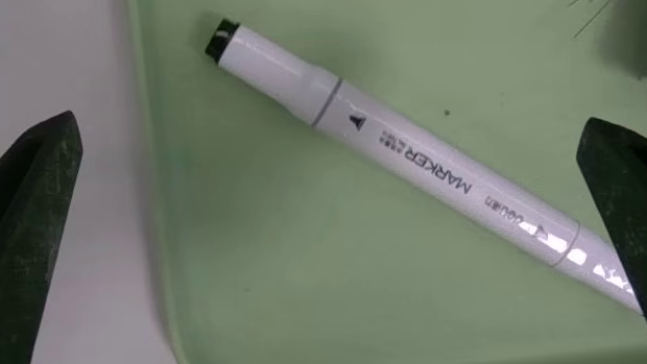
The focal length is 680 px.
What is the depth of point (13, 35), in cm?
20.2
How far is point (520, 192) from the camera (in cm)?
19.0
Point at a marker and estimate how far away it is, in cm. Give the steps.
Location: (424, 168)
Endpoints: (418, 187), (445, 142)
Apparent span = √((445 - 418)² + (187 - 142)²) = 52 px
Actual span ≈ 1.5 cm
Depth = focal length × actual span / apparent span = 680 × 1.5 / 52 = 19.6 cm
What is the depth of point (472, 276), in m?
0.21
